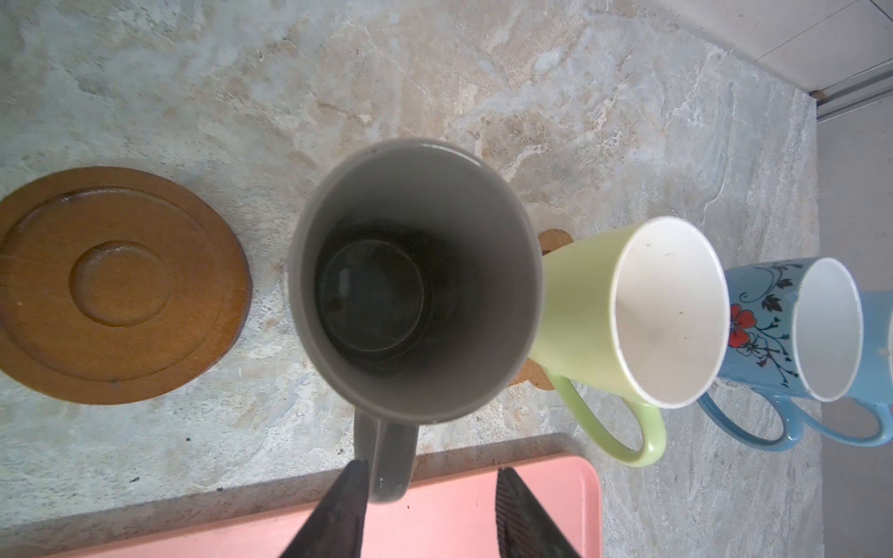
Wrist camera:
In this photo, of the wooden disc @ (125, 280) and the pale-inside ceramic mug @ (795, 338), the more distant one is the pale-inside ceramic mug.
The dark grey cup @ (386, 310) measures 7.8 centimeters across.
